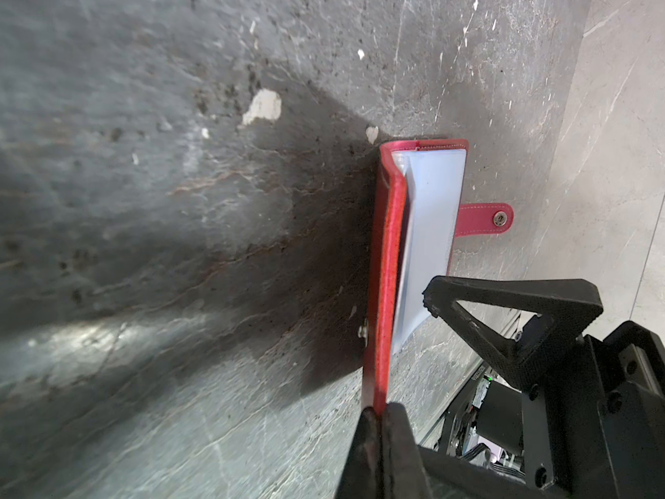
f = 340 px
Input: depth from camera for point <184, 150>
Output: It's 8.2cm away.
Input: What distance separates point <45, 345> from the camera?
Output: Roughly 7.4cm.
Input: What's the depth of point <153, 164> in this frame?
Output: It's roughly 7.9cm from the lens.
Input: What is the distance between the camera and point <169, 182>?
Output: I'd say 8.2cm.
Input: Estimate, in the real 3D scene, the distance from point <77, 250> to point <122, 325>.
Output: The distance is about 1.8cm.
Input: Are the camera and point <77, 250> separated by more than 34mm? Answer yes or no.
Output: yes
